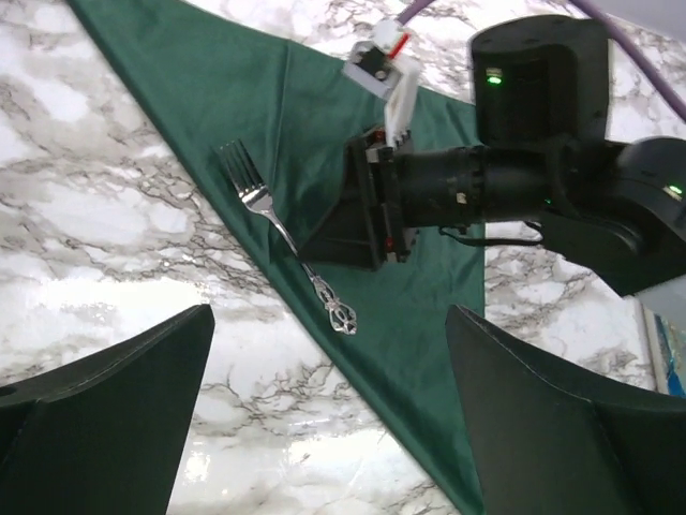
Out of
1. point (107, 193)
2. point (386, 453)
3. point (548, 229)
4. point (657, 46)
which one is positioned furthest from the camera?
point (657, 46)

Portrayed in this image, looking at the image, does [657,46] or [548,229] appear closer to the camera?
[548,229]

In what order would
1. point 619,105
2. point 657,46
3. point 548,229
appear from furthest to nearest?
point 657,46
point 619,105
point 548,229

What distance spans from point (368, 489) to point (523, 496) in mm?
336

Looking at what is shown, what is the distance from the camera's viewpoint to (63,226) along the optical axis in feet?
1.07

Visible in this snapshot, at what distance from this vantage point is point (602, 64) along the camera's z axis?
0.22 metres

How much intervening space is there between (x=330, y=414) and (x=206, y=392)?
112 mm

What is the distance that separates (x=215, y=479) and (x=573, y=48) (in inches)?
14.97

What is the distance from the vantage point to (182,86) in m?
0.38

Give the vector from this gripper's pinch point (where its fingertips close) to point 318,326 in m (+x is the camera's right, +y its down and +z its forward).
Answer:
(-0.018, 0.039, 0.233)

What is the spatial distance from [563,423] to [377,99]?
424 mm

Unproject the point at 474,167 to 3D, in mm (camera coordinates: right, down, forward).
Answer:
(84, -62, 275)

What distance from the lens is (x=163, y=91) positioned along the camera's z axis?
36.9 centimetres

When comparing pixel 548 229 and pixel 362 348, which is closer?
pixel 548 229

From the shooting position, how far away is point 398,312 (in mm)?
418

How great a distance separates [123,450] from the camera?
92 mm

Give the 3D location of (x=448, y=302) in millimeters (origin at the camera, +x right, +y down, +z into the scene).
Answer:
(108, 41, 441)

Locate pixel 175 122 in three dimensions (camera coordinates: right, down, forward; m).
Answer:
(-0.151, -0.123, 0.369)

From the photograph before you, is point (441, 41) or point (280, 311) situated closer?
point (280, 311)

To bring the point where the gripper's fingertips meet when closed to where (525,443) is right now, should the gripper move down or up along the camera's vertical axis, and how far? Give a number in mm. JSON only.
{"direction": "down", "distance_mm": 18}

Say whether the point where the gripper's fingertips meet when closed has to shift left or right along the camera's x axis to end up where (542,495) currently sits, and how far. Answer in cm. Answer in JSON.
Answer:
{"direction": "right", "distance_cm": 4.4}

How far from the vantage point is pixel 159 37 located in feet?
1.23

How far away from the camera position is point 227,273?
0.37 m

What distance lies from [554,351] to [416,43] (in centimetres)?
39.1

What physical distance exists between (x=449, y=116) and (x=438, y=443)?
351 millimetres

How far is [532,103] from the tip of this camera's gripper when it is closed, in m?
0.17

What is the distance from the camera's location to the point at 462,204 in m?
0.28
